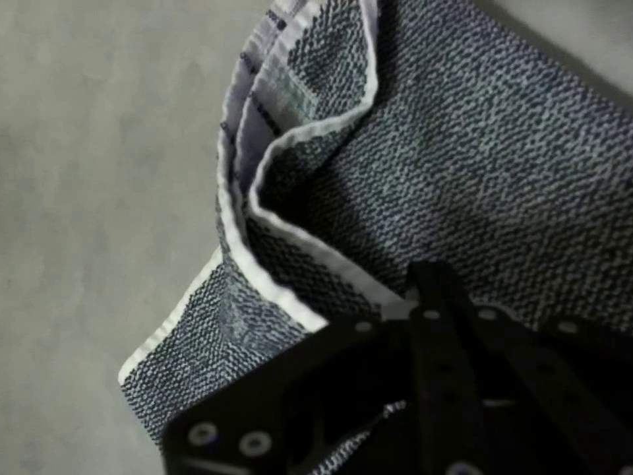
**Tell me how far into the scene the towel near (517, 165) sits, measured from the camera. In millimeters, please. Answer missing if you can't see it.**
Roughly 174 millimetres.

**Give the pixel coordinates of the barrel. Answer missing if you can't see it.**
missing

